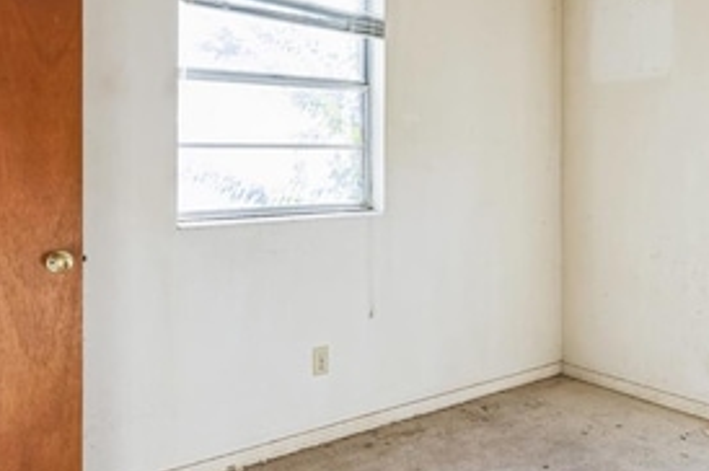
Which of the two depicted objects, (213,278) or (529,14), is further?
(529,14)

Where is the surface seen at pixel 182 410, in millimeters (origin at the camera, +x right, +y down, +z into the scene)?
(-583, 618, 3045)

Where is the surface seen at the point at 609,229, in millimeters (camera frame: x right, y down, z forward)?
(1334, -27, 3755)

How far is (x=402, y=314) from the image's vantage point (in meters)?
3.55

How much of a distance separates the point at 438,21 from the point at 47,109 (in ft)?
5.77

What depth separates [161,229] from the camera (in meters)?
2.94

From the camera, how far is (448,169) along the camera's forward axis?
11.8ft

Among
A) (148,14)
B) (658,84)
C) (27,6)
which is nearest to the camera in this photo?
(27,6)

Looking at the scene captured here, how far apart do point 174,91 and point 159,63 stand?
0.11 meters

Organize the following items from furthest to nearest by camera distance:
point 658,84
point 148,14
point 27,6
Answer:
point 658,84 → point 148,14 → point 27,6

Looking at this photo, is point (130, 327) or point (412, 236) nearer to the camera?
point (130, 327)

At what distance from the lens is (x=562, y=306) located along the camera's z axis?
4.11 metres

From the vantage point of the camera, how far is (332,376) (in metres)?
3.38

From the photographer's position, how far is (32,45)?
2.40 m

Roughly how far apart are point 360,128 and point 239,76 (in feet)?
2.00

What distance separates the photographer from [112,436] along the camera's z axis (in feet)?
9.57

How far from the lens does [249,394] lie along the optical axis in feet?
10.4

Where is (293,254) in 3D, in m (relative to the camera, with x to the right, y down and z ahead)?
(-0.22, 0.07, 3.22)

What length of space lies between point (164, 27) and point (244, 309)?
110 centimetres

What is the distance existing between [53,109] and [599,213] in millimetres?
2567

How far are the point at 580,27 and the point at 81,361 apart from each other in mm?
2769

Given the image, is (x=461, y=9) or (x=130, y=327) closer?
(x=130, y=327)

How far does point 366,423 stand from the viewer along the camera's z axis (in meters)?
3.49
